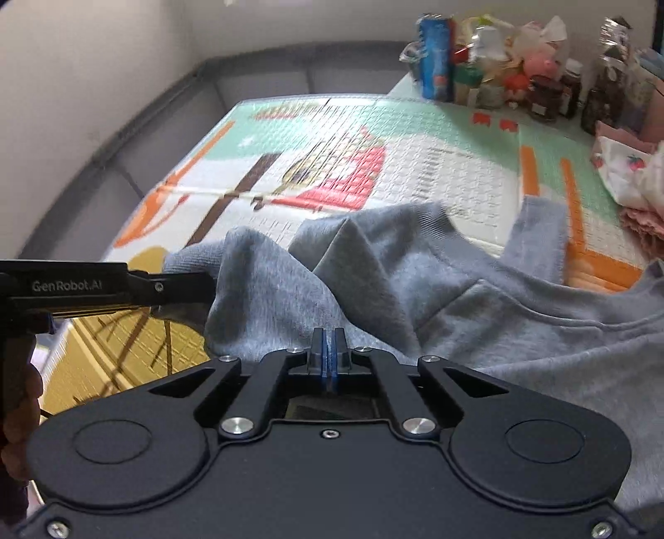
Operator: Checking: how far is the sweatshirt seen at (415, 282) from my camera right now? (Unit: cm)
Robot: 25.8 centimeters.
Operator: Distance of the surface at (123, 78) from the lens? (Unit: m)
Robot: 0.958 meters.
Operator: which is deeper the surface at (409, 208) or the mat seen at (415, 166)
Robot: The mat seen at (415, 166).
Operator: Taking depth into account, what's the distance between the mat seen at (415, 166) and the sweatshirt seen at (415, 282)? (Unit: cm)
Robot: 20.7 centimeters.
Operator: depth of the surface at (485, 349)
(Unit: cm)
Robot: 22.1 centimeters.
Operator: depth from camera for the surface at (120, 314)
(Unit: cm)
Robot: 34.2 centimeters.
